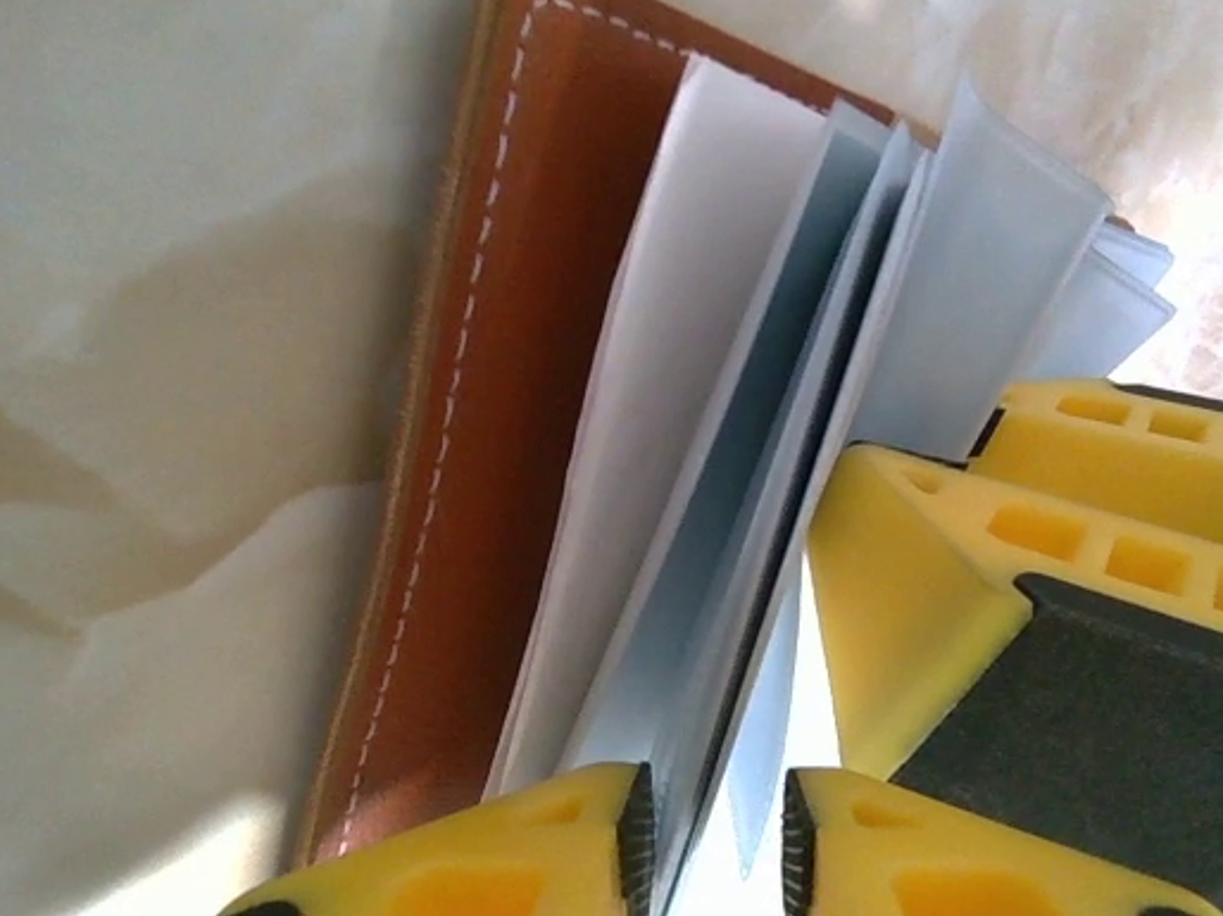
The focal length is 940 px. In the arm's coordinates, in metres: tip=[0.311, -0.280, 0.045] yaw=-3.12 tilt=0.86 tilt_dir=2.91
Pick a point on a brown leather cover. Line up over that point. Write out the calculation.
Brown leather cover: pixel (576, 55)
Spot straight below the gripper: (601, 714)
Offset right in the picture: about 0.010 m (measured in the arm's xy plane; from this camera angle, the point appears left of the landing spot)
Offset up in the picture: about 0.066 m
Picture right, in the arm's axes = (cos(yaw), sin(yaw)) = (cos(-3.12), sin(-3.12)) = (-1.000, -0.022)
Picture up, in the arm's axes = (-sin(yaw), cos(yaw)) = (0.022, -1.000)
Move = offset right * picture right + offset up * picture up = 0.010 * (-1.000, -0.022) + 0.066 * (0.022, -1.000) = (-0.009, -0.066) m
Goal = tip + move = (0.311, -0.280) + (-0.009, -0.066) = (0.302, -0.346) m
Distance to move = sqrt((-0.009)^2 + (-0.066)^2) = 0.067 m
Lined up before the move (within 0.02 m)? 0.067 >= 0.02, so no
